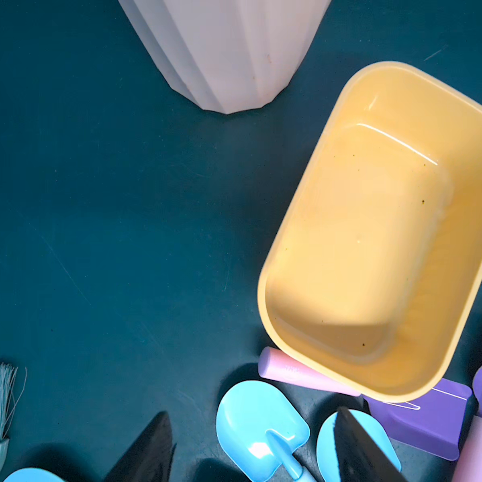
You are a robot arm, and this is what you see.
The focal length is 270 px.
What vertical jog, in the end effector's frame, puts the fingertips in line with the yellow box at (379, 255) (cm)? Down 3.8 cm
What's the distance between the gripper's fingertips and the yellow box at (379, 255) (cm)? ~22.5 cm
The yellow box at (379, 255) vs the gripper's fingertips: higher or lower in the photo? Higher
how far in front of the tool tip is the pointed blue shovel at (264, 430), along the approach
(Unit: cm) ~9.0 cm
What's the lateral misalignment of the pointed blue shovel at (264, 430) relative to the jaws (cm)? Right 1.0 cm
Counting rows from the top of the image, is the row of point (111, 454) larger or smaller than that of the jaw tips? Larger
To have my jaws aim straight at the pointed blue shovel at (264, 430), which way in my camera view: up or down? Down
